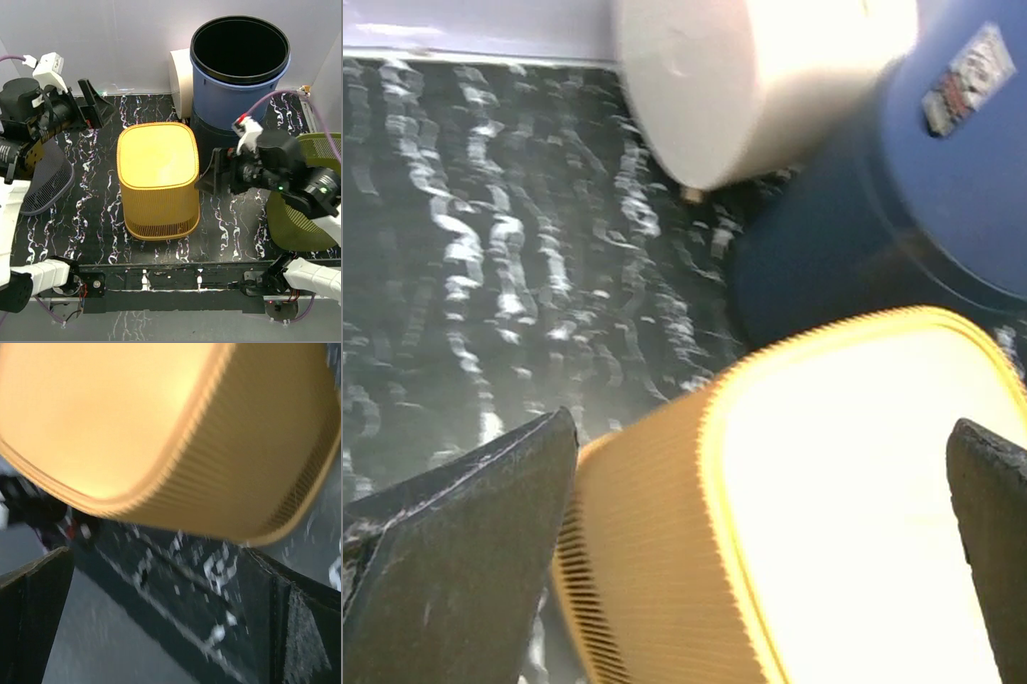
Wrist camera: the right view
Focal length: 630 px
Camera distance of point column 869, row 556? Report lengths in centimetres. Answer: 26.2cm.
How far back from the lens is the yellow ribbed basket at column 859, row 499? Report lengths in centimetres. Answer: 26.9cm.
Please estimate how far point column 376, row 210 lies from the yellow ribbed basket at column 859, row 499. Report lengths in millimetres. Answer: 472mm.
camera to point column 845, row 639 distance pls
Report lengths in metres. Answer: 0.246m.
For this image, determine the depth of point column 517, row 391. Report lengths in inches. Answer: 21.2in.
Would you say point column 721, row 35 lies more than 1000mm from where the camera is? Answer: No.
